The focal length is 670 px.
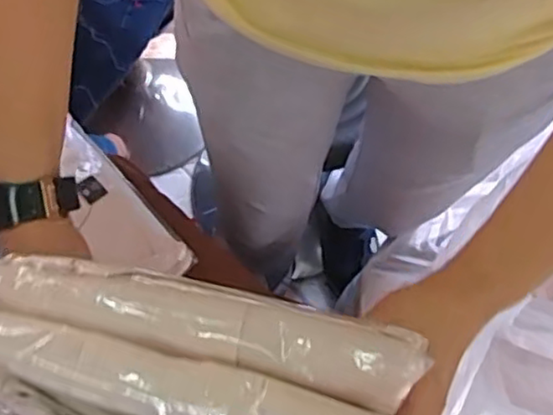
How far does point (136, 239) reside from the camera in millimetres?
637

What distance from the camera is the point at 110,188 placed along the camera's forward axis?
645 millimetres

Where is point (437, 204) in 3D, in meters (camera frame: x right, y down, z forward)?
(0.179, -0.005, 0.759)

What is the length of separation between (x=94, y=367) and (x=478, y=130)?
0.428 meters

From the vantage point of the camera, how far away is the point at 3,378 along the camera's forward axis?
0.326 meters

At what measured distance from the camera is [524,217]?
392mm

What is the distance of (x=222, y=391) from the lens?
29.4 cm

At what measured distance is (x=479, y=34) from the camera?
1.542 ft

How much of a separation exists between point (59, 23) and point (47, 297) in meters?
0.178

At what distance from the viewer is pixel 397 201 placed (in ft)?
2.551

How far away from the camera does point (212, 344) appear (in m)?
0.313

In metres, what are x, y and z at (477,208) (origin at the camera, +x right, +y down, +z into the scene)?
(0.251, 0.000, 0.857)

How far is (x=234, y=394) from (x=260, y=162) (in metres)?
0.410

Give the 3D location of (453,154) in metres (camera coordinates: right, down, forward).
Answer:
(0.167, -0.051, 0.644)

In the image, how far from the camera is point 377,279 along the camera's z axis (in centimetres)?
86.6
